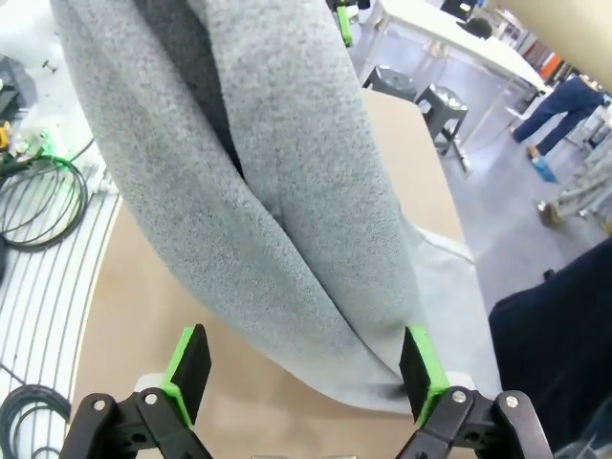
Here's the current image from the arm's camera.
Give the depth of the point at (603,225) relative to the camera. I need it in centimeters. around 258.2 cm
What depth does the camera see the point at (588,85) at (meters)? around 1.995 m
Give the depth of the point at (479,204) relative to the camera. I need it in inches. around 84.3 in
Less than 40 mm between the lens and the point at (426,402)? nope
